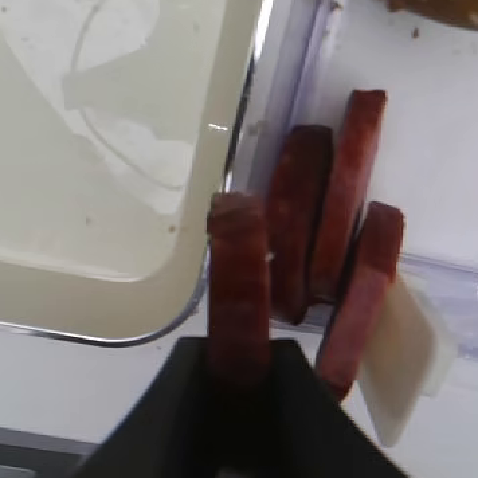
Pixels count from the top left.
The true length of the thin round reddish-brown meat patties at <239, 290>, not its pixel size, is 34 millimetres.
